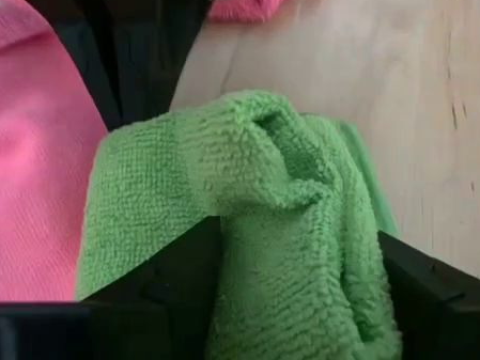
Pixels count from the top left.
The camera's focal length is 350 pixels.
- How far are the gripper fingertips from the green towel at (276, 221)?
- About 2.1 centimeters.
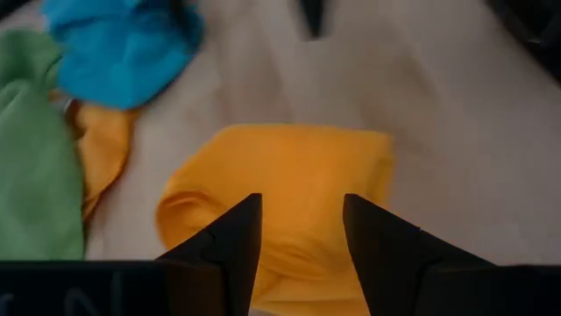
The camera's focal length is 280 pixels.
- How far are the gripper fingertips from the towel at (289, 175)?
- About 5.4 centimeters.
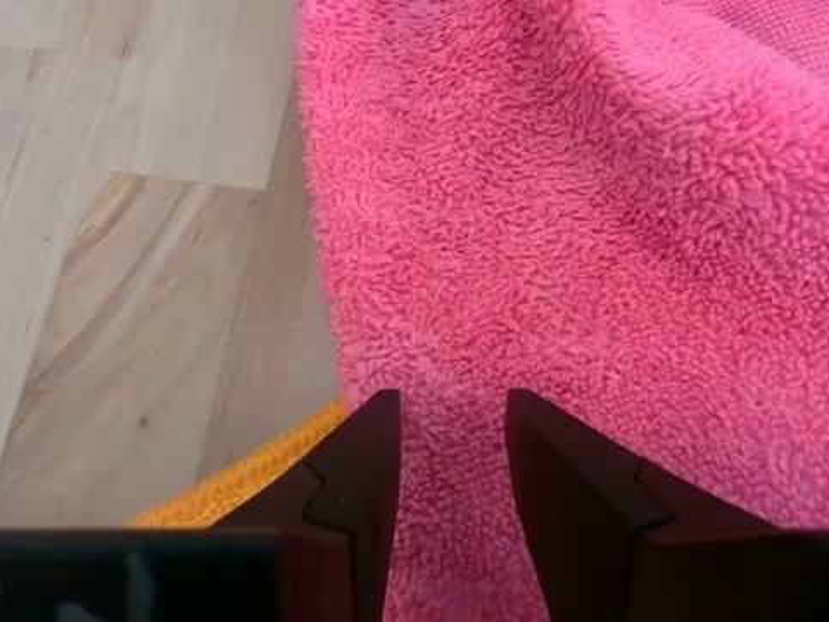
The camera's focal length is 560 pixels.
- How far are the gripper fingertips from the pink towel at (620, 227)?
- About 5.8 centimeters.
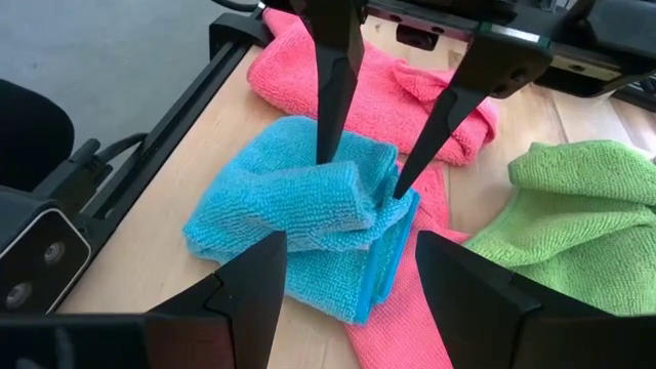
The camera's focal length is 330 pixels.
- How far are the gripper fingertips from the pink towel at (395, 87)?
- About 21.8 centimeters.
